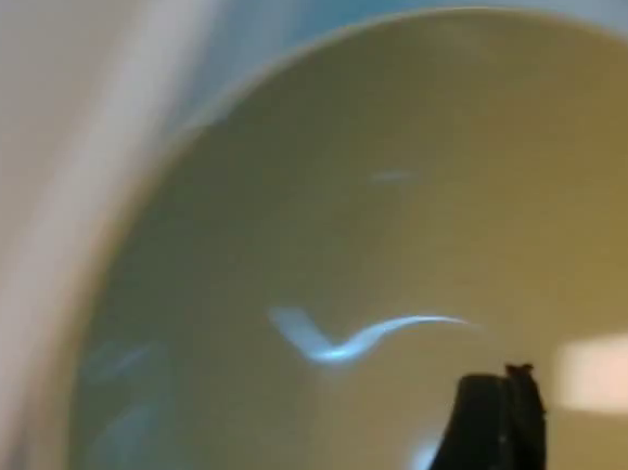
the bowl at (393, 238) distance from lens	34.3 cm
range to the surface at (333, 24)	48.0 cm
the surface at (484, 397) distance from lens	10.7 cm
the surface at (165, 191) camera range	26.5 cm
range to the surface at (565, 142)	32.1 cm
